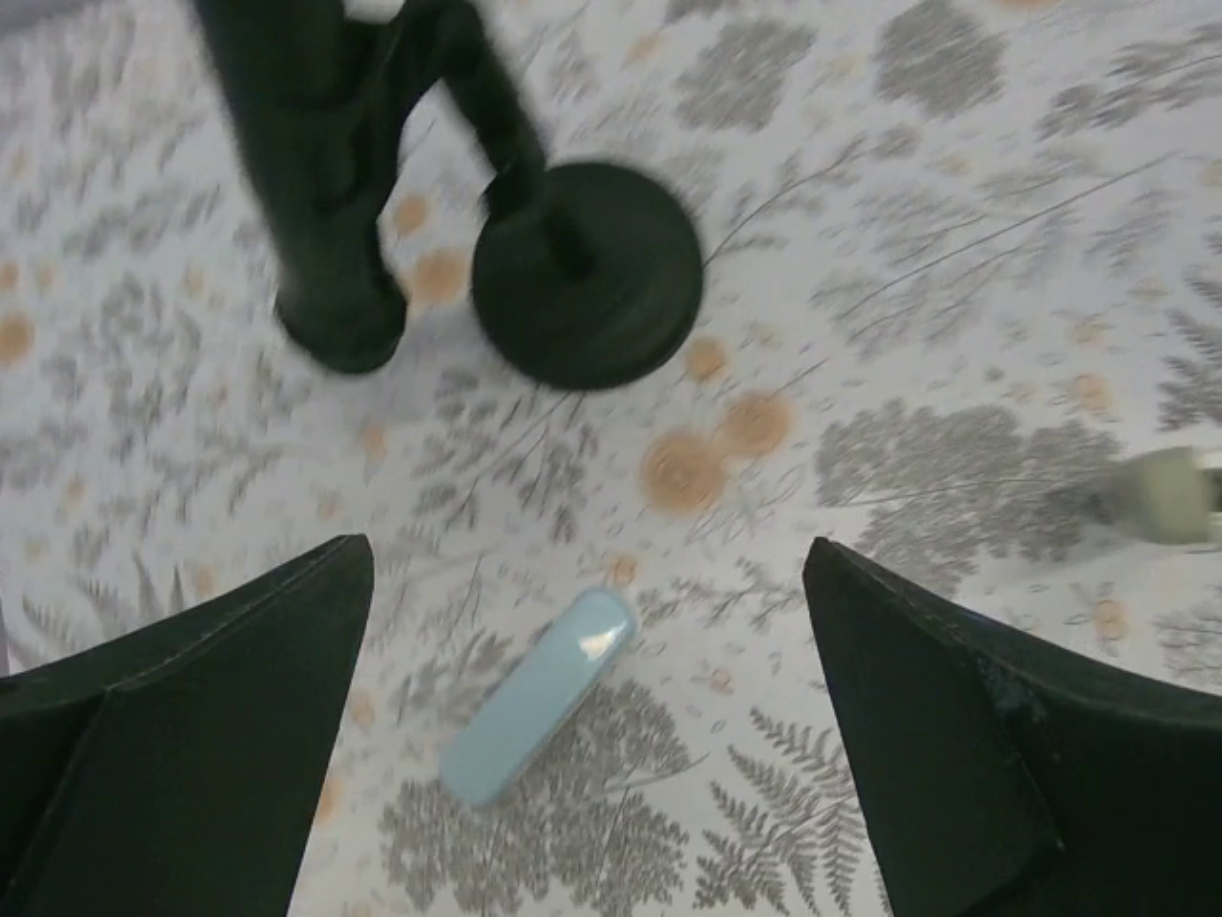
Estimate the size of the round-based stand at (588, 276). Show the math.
Actual size ~ 10.9 cm
Opposite edges: (472, 276), (701, 276)
Apparent size = 701 - 472 = 229 px
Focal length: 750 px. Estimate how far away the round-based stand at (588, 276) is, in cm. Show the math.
Depth = focal length * actual size / apparent size = 750 * 10.9 / 229 = 35.7 cm
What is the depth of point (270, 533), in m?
0.382
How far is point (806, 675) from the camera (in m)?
0.328
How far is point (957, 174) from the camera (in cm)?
34.1
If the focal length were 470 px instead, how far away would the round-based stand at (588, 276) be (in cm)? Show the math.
Depth = focal length * actual size / apparent size = 470 * 10.9 / 229 = 22.4 cm
